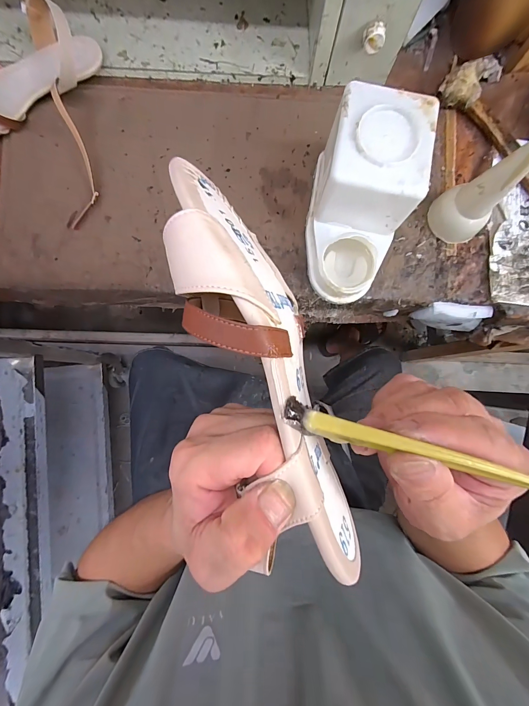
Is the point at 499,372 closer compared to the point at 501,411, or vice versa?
the point at 501,411

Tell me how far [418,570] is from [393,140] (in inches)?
15.97

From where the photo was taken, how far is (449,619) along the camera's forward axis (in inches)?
8.94

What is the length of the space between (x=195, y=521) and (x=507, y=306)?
0.467m

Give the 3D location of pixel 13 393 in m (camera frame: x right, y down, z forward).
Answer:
(-0.499, 0.080, 0.603)

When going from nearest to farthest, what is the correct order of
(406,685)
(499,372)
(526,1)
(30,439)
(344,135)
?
(406,685) → (344,135) → (526,1) → (30,439) → (499,372)

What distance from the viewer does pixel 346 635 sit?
21.9 centimetres

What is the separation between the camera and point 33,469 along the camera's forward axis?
0.591 meters

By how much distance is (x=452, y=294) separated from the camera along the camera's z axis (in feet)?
1.340

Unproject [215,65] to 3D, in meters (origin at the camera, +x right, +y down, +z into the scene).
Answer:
(-0.067, -0.398, 0.419)

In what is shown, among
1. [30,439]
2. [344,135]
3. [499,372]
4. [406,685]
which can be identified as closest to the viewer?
[406,685]

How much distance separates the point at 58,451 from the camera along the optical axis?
0.818 m

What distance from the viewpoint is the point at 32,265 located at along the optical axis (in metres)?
0.388

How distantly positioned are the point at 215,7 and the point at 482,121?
406 mm

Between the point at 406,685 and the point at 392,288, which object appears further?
the point at 392,288

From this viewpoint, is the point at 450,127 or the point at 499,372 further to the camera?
the point at 499,372

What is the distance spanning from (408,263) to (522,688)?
1.313 feet

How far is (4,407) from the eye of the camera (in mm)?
603

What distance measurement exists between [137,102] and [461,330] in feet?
1.889

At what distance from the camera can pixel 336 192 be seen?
0.321 metres

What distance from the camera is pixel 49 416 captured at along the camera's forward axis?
82.0 centimetres

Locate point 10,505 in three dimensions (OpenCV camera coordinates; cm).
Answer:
(-49.0, 29.5, 58.5)

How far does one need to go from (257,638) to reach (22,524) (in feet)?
2.008
